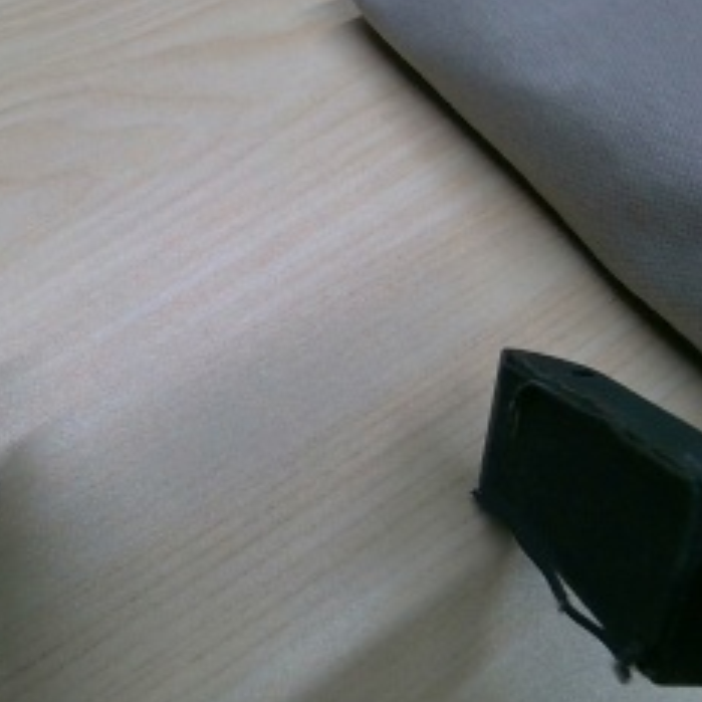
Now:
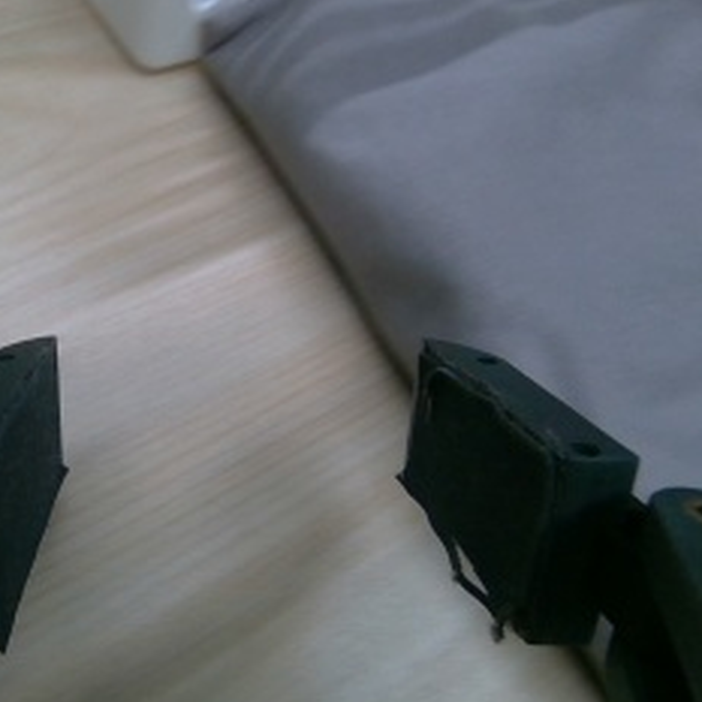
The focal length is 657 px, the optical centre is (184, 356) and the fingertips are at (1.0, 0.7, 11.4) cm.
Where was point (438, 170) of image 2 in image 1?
[678, 81]
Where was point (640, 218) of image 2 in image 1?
out of view
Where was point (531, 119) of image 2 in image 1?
out of view
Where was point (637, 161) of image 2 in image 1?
out of view
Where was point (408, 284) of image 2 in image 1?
[659, 218]
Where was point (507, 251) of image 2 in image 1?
out of view
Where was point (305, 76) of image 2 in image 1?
[486, 8]
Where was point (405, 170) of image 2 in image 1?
[635, 88]
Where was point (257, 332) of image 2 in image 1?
[474, 295]
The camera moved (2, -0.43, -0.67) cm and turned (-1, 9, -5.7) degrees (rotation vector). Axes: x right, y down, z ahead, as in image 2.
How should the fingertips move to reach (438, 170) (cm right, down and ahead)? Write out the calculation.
Match in image 1: (678, 81)
Lens distortion: small
Corrected for the turn = (678, 81) rotated by (1, -9, 5.7) degrees = (557, 136)
Disparity in x = 557 - 438 = 119 px
Pixels from centre = 557 - 184 = 373 px
Depth = (focal length × move right - pixels from centre × move ahead) / disparity = (657 × 2 - 373 × (-0.67)) / 119 = (1314 - (-249.91)) / 119 = 1563.91 / 119 = 13.1 cm
Right of the camera = (x - centre x) × depth / focal length = (438 - 184) × 13.1 / 657 = 5.1 cm
Down from the camera = (y - centre y) × depth / focal length = (170 - 356) × 13.1 / 657 = -3.7 cm
Offset = (right, down, depth) - fingertips = (5.1, -3.7, 13.1) - (1.0, 0.7, 11.4) = (4.1, -4.4, 1.7) cm
Between the fingers? no
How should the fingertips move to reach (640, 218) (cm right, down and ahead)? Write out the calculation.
Match in image 1: out of view, so can't triangulate
Estimated depth ≈ 14.6 cm
Right of the camera ≈ 10.3 cm
Down from the camera ≈ -3.1 cm
Offset = (right, down, depth) - fingertips = (10.3, -3.1, 14.6) - (1.0, 0.7, 11.4) = (9.3, -3.8, 3.2) cm
Between the fingers? no
